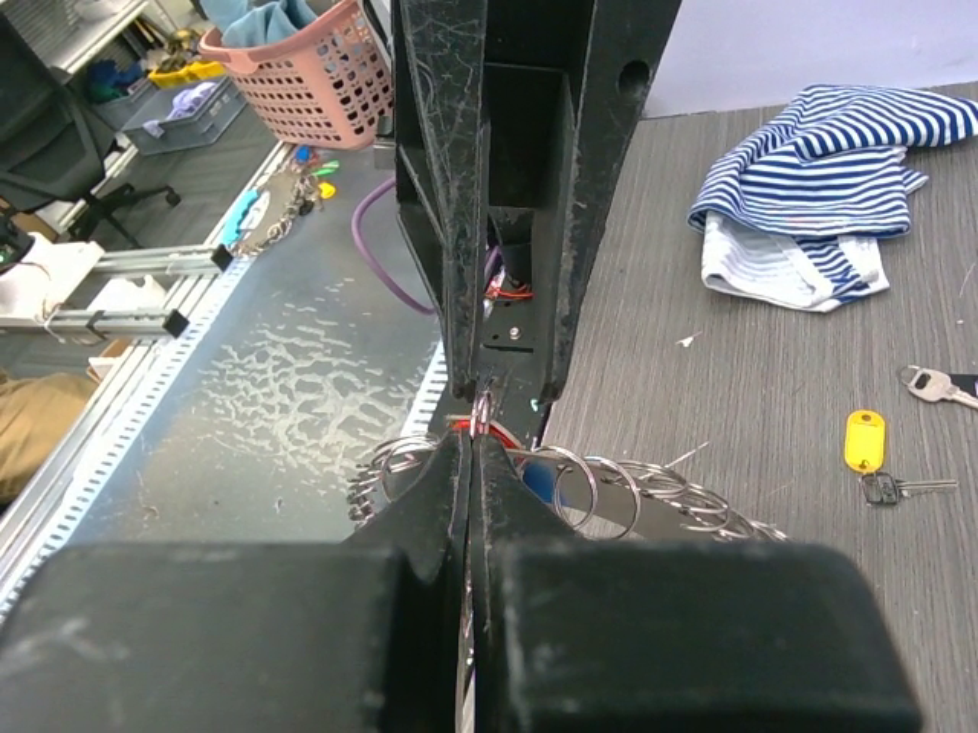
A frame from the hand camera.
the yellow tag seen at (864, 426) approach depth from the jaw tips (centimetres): 15.2
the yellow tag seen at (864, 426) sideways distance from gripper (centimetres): 26.6 to the right
